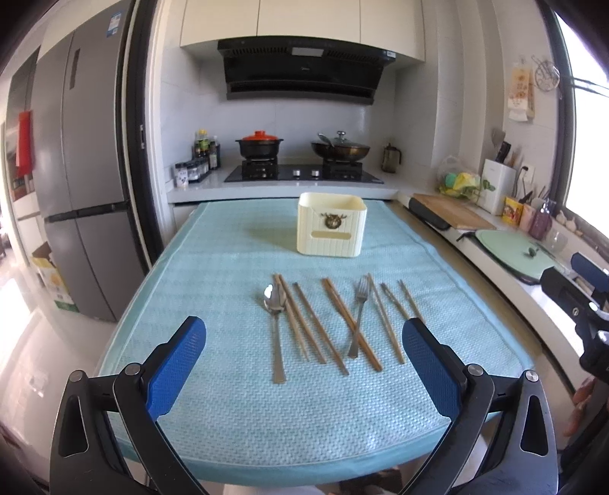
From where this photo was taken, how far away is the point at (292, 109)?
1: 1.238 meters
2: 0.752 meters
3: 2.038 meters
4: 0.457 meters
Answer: 1
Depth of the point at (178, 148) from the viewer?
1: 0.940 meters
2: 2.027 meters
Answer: 1
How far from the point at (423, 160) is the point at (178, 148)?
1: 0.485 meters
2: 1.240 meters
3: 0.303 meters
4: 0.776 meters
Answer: 2
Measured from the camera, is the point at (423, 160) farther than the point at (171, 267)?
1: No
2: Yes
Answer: 2
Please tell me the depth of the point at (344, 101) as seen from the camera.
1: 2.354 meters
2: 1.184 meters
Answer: 2
